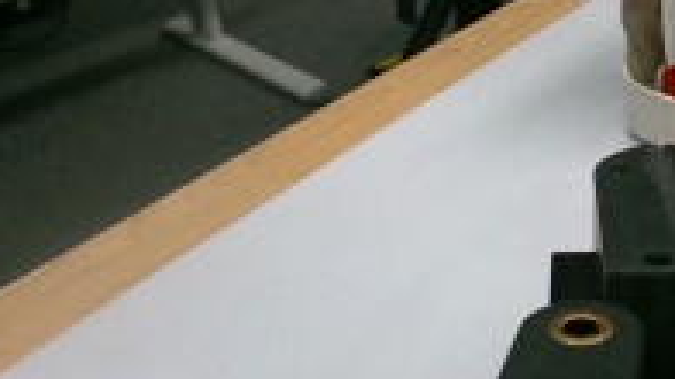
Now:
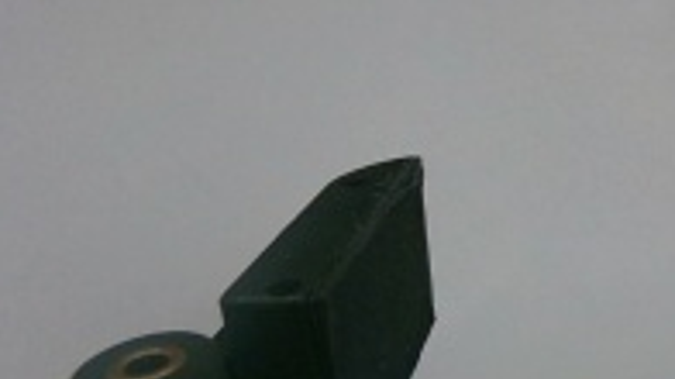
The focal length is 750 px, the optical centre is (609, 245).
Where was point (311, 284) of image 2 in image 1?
on the gripper
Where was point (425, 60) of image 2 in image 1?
[466, 374]
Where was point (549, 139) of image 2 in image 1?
out of view
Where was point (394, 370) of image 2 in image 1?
on the gripper
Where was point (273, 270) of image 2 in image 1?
on the gripper
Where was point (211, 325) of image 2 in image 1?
out of view
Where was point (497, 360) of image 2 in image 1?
out of view
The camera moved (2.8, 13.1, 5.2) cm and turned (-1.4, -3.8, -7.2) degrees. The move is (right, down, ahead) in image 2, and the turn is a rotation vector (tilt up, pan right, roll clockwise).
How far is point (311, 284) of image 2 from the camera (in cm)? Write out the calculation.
Match in image 1: it moves with the camera, so can't triangulate
Depth by eye ≈ 7.4 cm
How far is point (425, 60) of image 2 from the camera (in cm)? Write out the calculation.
Match in image 1: (466, 374)
Lens distortion: small
Without the rotation = (466, 374) rotated by (1.4, 3.8, 7.2) degrees = (504, 338)
Disparity in y = 338 − 60 = 278 px
Pixels from centre = 338 − 245 = 93 px
Depth = (focal length × move down − pixels from centre × move ahead) ÷ disparity = (750 × 13.1 − 93 × 5.2) ÷ 278 = (9825 − 483.6) ÷ 278 = 9341.4 ÷ 278 = 33.6 cm
